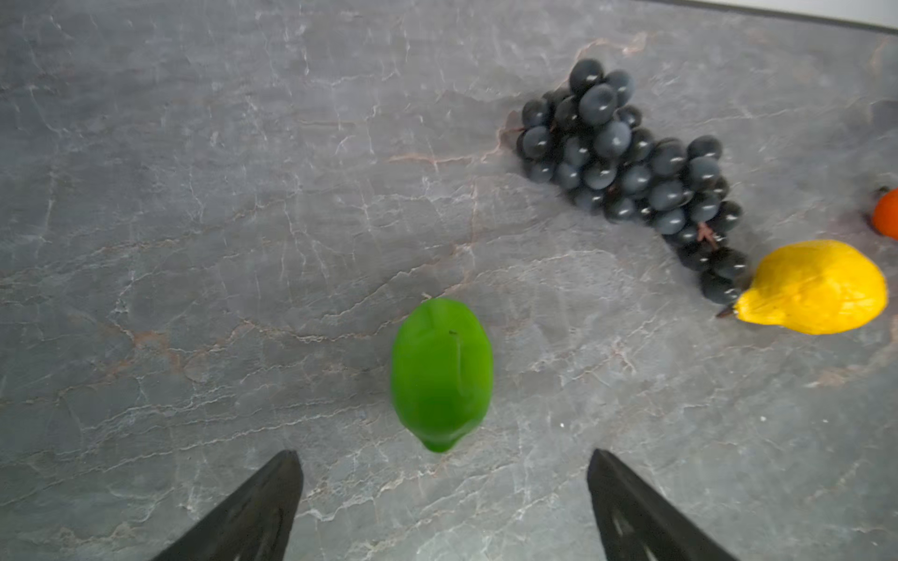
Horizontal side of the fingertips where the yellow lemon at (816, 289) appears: right
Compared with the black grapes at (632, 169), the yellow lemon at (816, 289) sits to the right in the photo.
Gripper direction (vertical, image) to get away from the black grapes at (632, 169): down.
